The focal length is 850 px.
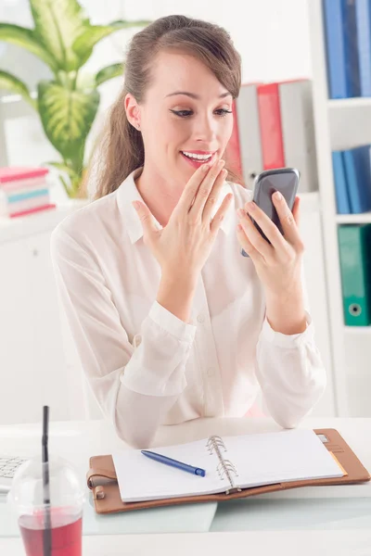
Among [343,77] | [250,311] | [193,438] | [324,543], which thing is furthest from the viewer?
[343,77]

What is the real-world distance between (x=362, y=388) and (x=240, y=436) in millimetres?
1566

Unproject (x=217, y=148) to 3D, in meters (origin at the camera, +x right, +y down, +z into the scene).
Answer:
(0.06, -0.24, 1.57)

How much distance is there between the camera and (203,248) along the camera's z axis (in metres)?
1.48

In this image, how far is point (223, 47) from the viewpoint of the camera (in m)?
1.55

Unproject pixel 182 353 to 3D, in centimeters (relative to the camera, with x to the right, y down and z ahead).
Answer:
(-1, 12, 141)

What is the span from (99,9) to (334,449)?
242cm

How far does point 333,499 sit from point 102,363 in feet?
1.70

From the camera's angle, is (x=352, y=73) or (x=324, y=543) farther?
(x=352, y=73)

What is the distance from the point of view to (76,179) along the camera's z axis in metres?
2.98

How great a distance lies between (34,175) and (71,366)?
65cm

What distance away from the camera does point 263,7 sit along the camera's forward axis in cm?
300

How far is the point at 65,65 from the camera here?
293 centimetres

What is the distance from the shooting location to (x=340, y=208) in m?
2.69

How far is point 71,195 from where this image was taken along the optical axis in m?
3.00

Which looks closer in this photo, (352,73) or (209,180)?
(209,180)

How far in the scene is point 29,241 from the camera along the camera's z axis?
2.74 meters

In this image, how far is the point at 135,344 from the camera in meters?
1.56

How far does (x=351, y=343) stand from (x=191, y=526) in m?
1.80

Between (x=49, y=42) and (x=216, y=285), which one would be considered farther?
(x=49, y=42)

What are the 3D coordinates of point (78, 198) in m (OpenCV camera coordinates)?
(-0.36, -0.27, 2.89)

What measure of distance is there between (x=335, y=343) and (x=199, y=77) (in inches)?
56.5

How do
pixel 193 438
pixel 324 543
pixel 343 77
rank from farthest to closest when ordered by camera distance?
pixel 343 77
pixel 193 438
pixel 324 543
